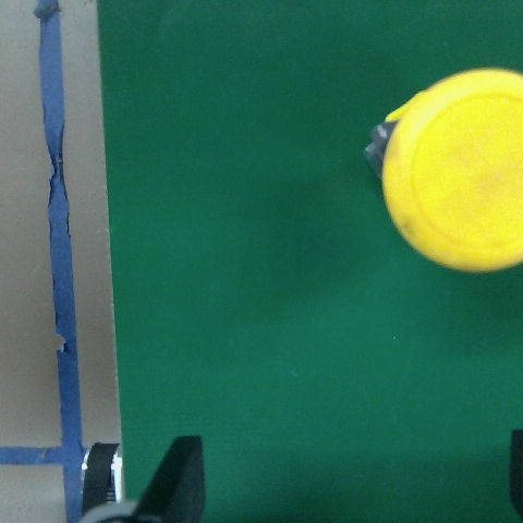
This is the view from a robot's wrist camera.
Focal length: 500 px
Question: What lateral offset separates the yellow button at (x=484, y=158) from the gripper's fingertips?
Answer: Right: 34 millimeters.

